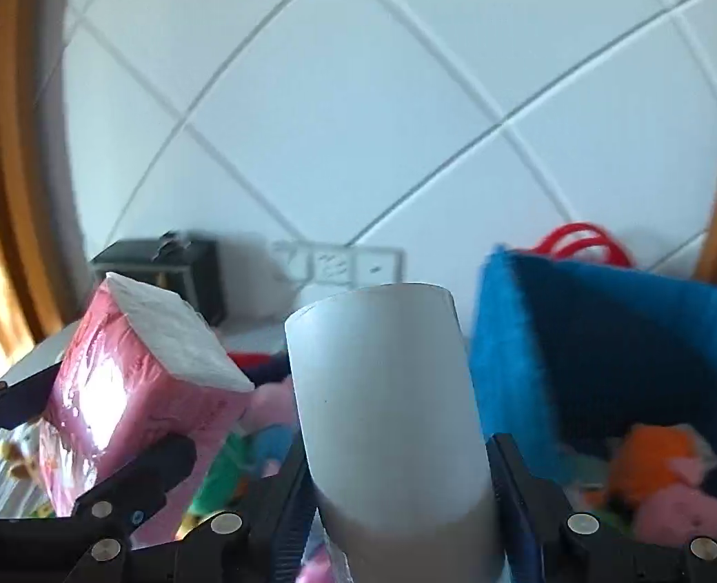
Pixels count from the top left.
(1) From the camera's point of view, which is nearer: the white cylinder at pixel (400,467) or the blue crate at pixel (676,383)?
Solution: the white cylinder
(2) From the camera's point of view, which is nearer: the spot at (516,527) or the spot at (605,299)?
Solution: the spot at (516,527)
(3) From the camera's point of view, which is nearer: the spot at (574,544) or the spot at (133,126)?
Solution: the spot at (574,544)
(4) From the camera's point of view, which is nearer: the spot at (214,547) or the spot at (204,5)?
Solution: the spot at (214,547)
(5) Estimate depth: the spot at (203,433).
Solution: 119 millimeters
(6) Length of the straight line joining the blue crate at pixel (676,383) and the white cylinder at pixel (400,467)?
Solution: 671 millimeters
